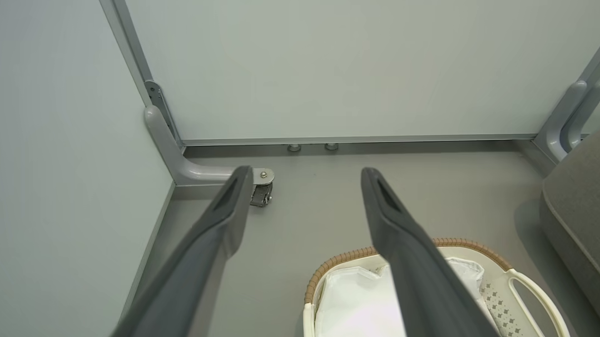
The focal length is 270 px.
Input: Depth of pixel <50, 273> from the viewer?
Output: Around 11 in.
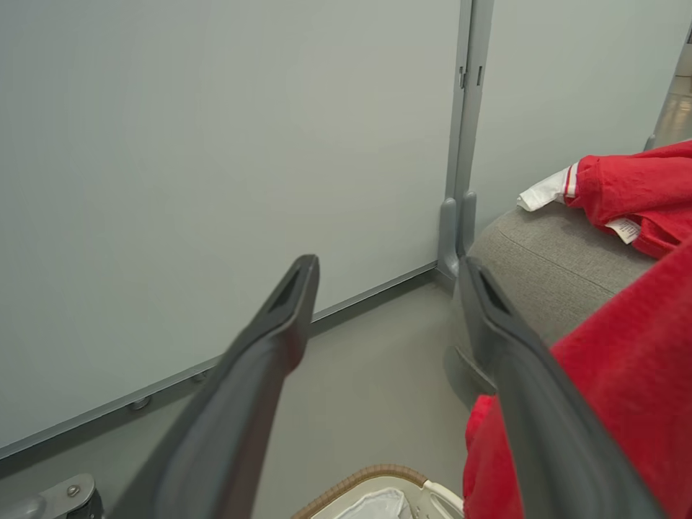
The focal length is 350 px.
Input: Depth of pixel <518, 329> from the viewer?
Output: Around 3 in.
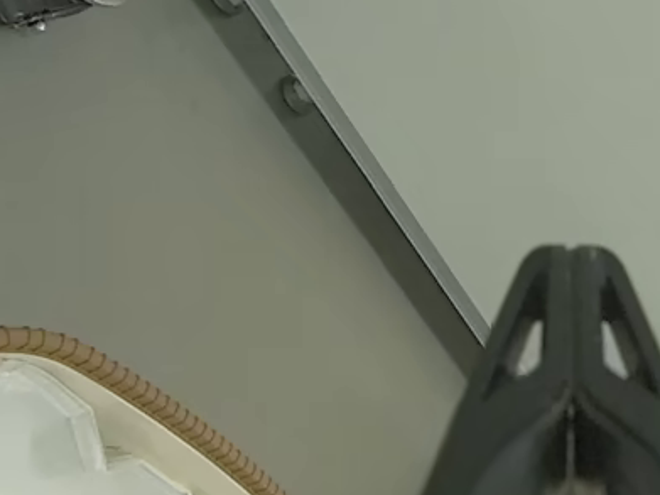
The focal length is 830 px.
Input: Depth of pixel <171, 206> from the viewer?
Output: Around 26 in.
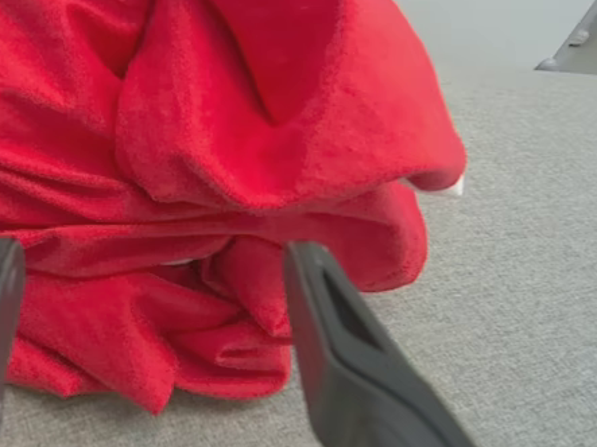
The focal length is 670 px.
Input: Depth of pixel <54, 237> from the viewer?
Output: Around 7 in.
